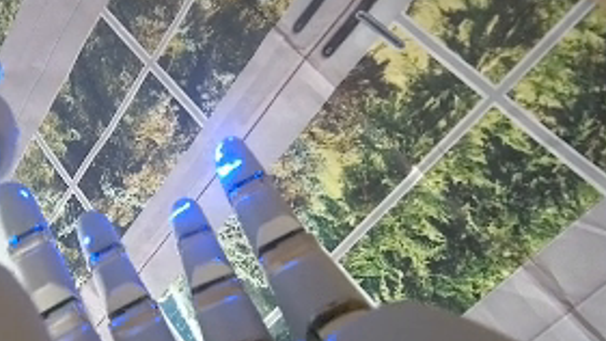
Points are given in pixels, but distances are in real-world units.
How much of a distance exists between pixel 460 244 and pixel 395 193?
7.2 cm

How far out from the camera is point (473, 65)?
20.73 inches

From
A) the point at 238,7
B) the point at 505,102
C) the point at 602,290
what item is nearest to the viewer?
the point at 602,290

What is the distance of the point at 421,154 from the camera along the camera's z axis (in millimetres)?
526

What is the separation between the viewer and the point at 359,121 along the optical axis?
546mm

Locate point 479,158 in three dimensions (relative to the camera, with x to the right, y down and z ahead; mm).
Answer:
(148, -4, 512)

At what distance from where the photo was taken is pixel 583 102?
0.502 meters

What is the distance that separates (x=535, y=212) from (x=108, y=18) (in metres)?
0.541

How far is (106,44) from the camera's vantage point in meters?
0.661

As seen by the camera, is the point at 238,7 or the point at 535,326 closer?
the point at 535,326

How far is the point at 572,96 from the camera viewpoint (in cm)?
50.3

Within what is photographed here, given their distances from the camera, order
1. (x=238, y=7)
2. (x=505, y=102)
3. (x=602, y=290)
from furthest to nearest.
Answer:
(x=238, y=7) > (x=505, y=102) > (x=602, y=290)

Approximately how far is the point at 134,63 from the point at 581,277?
0.521 m

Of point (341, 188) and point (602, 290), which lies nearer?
point (602, 290)

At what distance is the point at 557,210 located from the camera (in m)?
0.492

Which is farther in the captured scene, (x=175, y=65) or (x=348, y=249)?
(x=175, y=65)

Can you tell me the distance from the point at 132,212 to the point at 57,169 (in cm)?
15.8

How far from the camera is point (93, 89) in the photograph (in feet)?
2.163

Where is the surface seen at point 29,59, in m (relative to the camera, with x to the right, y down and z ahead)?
(-0.424, -0.167, 0.709)

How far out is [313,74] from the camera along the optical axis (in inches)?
22.25

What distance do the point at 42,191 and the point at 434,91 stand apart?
1.737 feet

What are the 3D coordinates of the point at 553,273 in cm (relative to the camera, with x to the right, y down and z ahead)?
(20.1, 8.6, 48.4)

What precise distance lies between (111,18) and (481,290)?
1.775ft
